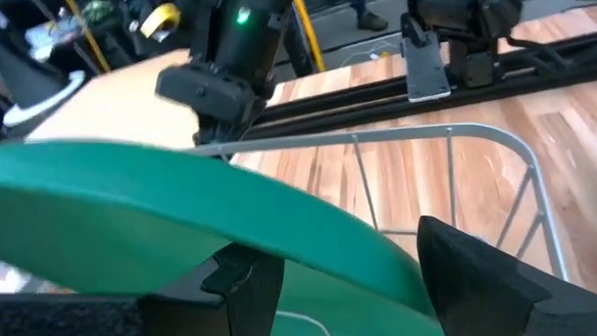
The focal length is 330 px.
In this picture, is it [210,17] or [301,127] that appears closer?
[210,17]

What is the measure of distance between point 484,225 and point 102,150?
313 millimetres

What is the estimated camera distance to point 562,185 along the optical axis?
0.296m

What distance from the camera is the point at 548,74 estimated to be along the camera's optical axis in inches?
14.87

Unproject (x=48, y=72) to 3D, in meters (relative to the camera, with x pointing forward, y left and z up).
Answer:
(1.611, 1.188, 0.456)

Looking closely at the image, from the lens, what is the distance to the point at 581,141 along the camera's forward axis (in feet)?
1.053

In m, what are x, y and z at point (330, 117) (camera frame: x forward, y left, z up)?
(0.482, -0.047, 0.073)

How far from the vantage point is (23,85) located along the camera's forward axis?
1.553 m

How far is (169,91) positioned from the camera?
0.204 meters

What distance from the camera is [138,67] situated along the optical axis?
3.781 feet

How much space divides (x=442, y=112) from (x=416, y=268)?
0.376 m

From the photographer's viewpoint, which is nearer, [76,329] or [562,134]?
[76,329]

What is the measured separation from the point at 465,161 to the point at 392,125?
0.116m

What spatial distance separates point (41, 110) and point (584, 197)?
1.899 metres

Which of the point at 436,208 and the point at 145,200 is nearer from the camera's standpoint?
the point at 145,200

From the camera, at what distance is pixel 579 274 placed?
0.791ft

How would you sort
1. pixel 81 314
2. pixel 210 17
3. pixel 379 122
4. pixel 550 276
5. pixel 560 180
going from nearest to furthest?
pixel 81 314 < pixel 550 276 < pixel 210 17 < pixel 560 180 < pixel 379 122

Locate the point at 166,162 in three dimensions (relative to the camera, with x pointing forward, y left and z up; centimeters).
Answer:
(8.1, 3.2, 0.1)

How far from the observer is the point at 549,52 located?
37.3 cm

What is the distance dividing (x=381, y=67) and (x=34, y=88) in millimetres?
1705

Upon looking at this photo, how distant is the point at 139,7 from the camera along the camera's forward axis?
0.245 m

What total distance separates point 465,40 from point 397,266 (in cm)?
37.7

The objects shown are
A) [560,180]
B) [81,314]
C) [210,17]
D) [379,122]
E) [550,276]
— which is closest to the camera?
[81,314]
